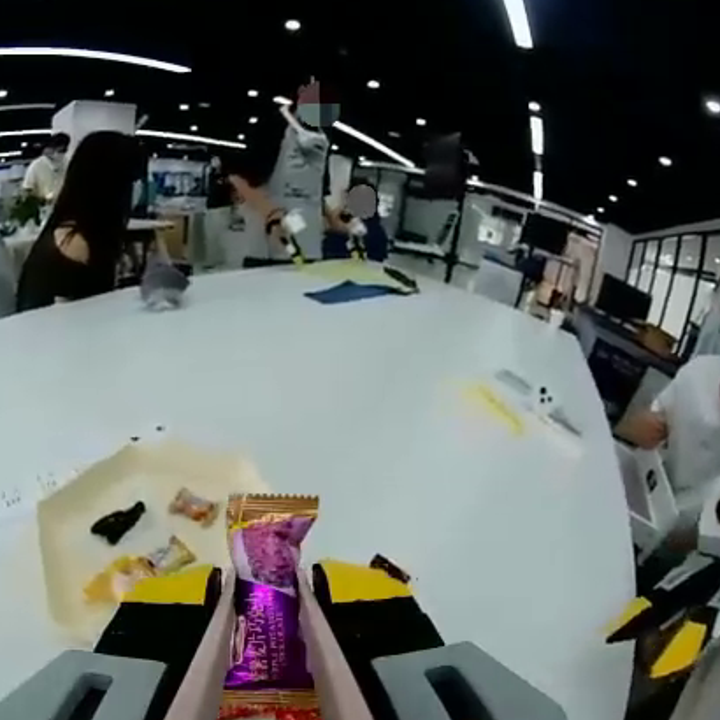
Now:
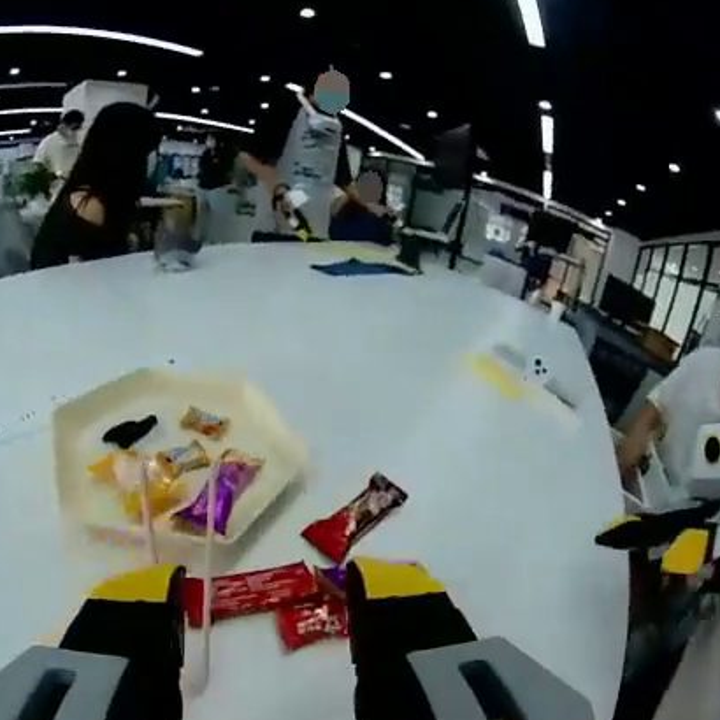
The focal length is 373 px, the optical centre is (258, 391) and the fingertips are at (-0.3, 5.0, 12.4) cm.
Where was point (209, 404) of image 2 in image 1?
[200, 484]
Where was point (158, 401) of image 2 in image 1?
[147, 483]
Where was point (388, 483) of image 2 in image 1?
[390, 565]
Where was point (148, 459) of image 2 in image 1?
[132, 564]
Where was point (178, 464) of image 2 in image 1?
[161, 568]
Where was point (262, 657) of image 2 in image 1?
out of view
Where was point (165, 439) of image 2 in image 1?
[154, 530]
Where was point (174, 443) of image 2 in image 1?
[160, 539]
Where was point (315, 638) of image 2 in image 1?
out of view
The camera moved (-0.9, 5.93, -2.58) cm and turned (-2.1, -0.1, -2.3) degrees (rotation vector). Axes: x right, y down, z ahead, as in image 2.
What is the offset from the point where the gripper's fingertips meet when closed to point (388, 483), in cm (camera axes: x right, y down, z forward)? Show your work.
Same point in image 1: (390, 565)
Lens distortion: too large to triangulate
Depth by eye ~ 29.8 cm
Right of the camera ~ 11.2 cm
Down from the camera ~ 7.8 cm
Offset = (right, down, depth) - fingertips = (11.2, 7.8, 29.8) - (-0.3, 5.0, 12.4) = (11.5, 2.8, 17.4) cm
Between the fingers? no
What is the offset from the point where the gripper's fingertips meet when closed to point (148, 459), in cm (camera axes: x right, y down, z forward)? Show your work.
Same point in image 1: (132, 564)
Lens distortion: too large to triangulate
Depth by eye ~ 28.9 cm
Right of the camera ~ -8.9 cm
Down from the camera ~ 5.4 cm
Offset = (right, down, depth) - fingertips = (-8.9, 5.4, 28.9) - (-0.3, 5.0, 12.4) = (-8.6, 0.4, 16.5) cm
Between the fingers? no
